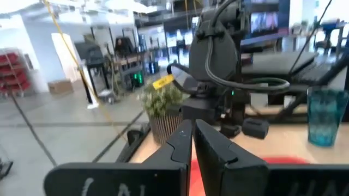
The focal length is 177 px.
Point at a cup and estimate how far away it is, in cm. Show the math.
Position in the image: (325, 116)
Opposite edges: (328, 89), (328, 146)
Size in the image = 146 - 89 = 57 px
True size ~ 16.9 cm
Depth = focal length * true size / size in the image = 177 * 16.9 / 57 = 52.5 cm
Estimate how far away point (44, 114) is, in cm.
400.9
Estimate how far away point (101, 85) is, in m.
5.099
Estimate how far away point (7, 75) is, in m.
5.264
